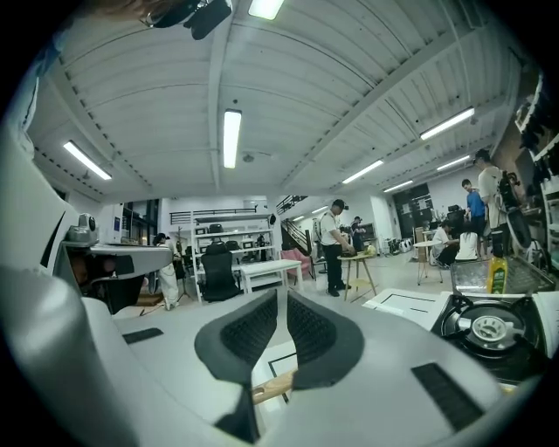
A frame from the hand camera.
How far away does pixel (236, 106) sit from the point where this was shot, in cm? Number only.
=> 142.3
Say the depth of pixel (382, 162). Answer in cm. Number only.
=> 243.1
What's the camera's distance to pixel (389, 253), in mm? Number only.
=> 4192
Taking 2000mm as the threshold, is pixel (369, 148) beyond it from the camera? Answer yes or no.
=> yes
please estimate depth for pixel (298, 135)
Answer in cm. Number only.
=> 219.7
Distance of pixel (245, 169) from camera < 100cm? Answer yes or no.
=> no
